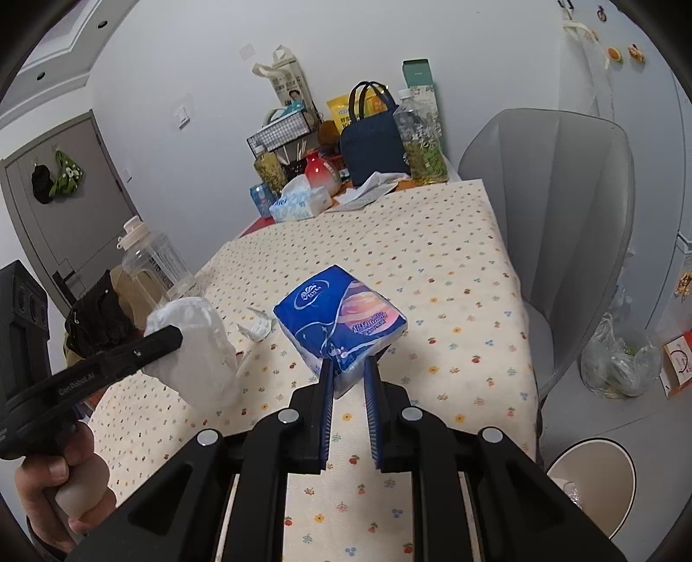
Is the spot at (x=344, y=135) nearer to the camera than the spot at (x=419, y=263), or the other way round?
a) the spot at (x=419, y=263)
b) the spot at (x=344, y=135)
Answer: a
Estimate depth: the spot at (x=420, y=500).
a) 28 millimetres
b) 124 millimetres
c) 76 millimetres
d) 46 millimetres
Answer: d
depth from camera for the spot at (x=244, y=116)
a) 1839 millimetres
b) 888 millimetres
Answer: b
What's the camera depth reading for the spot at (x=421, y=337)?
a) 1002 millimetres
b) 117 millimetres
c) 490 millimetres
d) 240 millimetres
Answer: d
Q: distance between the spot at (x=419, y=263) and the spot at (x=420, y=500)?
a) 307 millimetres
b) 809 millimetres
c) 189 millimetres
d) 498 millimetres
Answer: a
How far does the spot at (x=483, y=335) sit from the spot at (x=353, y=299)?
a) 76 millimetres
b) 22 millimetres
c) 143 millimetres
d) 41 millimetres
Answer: c
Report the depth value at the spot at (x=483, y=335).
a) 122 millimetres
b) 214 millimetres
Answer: b
